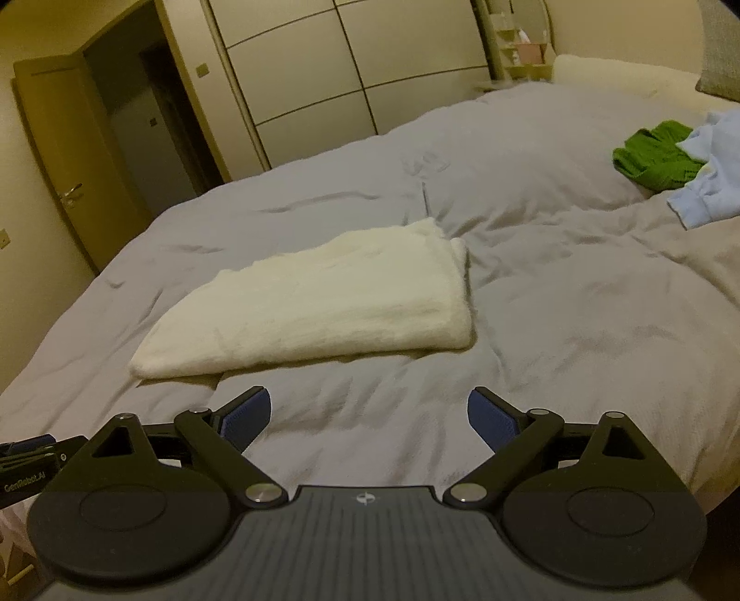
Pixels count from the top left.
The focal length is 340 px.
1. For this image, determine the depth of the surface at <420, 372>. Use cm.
28.9cm.
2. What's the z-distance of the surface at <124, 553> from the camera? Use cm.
The surface at <124, 553> sits about 3.3cm away.
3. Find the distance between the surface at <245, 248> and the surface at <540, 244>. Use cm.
The distance is about 54.5cm.
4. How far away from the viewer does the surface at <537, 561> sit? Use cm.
Somewhere near 3.7cm.
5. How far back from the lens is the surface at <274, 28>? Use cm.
I'd say 148.1cm.
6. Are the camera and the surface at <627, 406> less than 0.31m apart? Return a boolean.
True
